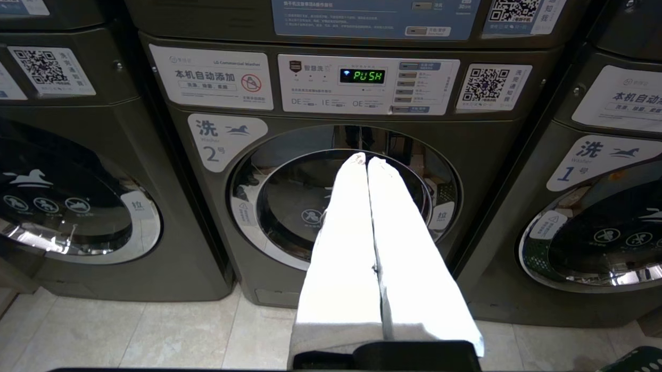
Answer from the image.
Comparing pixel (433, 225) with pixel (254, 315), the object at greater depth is pixel (254, 315).
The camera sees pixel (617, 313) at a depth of 112.6 cm.
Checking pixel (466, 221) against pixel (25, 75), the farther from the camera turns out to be pixel (466, 221).
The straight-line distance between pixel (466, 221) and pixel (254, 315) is 81.7 cm.
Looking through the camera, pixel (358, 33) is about 50.1 cm away.
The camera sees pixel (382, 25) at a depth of 49.1 cm.
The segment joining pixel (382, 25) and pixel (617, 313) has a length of 125.5 cm.
